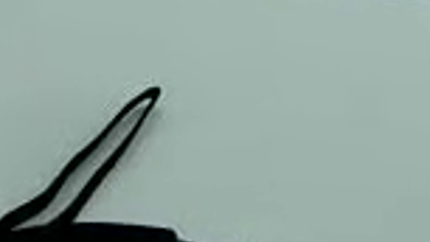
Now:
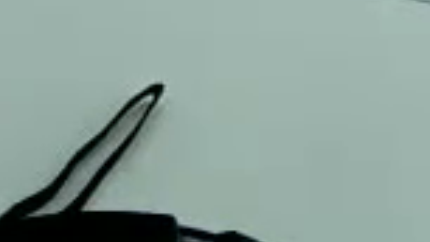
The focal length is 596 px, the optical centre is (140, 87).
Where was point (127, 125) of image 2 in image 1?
[122, 131]
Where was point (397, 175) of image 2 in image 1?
[407, 179]
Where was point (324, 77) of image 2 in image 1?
[335, 80]
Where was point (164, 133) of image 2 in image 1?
[162, 138]
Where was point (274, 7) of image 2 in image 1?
[285, 10]
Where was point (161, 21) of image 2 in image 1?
[168, 27]
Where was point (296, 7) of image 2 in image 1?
[309, 9]
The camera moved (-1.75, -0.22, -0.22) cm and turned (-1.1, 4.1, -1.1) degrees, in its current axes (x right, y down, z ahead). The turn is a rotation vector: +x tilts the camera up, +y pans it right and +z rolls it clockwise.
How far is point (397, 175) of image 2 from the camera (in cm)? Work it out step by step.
In image 1: (407, 179)
Lens distortion: too large to triangulate
Estimated depth ≈ 24.2 cm
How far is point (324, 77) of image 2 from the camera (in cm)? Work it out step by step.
In image 1: (335, 80)
Lens distortion: too large to triangulate
Estimated depth ≈ 29.4 cm
